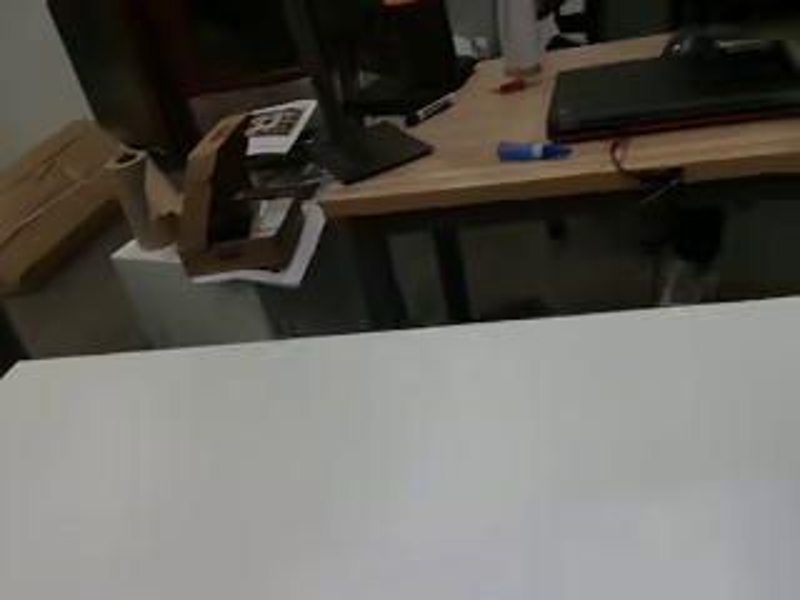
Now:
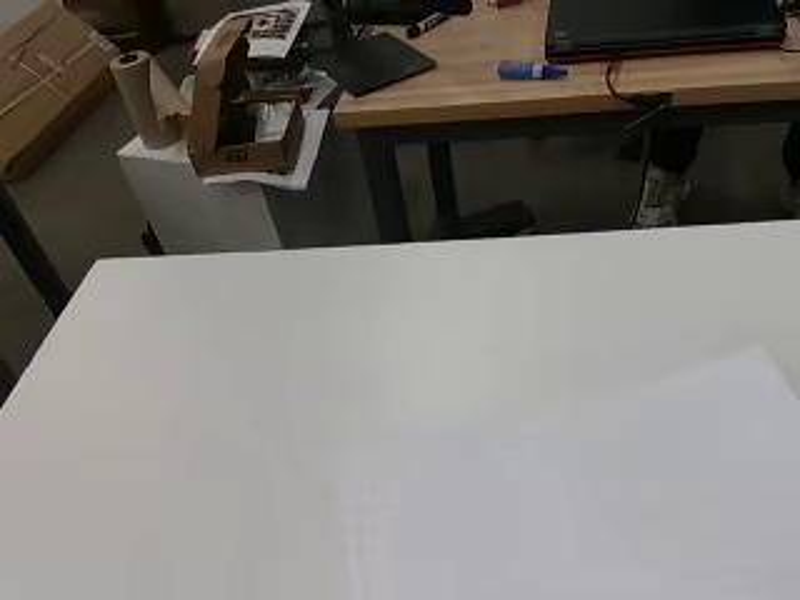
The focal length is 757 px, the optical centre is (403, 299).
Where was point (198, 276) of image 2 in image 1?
[125, 375]
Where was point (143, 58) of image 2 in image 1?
[140, 158]
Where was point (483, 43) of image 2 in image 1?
[483, 128]
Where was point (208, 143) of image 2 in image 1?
[199, 241]
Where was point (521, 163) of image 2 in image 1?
[541, 259]
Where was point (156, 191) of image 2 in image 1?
[152, 293]
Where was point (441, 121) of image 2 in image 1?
[435, 206]
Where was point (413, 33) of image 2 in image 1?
[412, 122]
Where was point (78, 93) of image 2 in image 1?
[101, 204]
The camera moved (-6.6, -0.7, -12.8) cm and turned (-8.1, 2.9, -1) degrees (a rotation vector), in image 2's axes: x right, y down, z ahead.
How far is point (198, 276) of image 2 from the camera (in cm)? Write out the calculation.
Match in image 1: (125, 375)
Lens distortion: small
Corrected for the turn = (125, 375) rotated by (8.1, -2.9, 1) degrees = (81, 263)
Disparity in x = 81 - 198 = -117 px
Pixels from centre = 81 - 403 = -322 px
Depth = (focal length * move right - pixels from centre * move ahead) / disparity = (757 * (-6.6) - (-322) * (-12.8)) / (-117) = (-4996.2 - 4121.6) / (-117) = -9117.8 / (-117) = 77.9 cm
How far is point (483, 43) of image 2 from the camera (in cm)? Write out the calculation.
Match in image 1: (483, 128)
Lens distortion: small
Corrected for the turn = (483, 128) rotated by (8.1, -2.9, 1) degrees = (451, 13)
Disparity in x = 451 - 483 = -32 px
Pixels from centre = 451 - 403 = 48 px
Depth = (focal length * move right - pixels from centre * move ahead) / disparity = (757 * (-6.6) - 48 * (-12.8)) / (-32) = (-4996.2 - (-614.4)) / (-32) = -4381.8 / (-32) = 136.9 cm
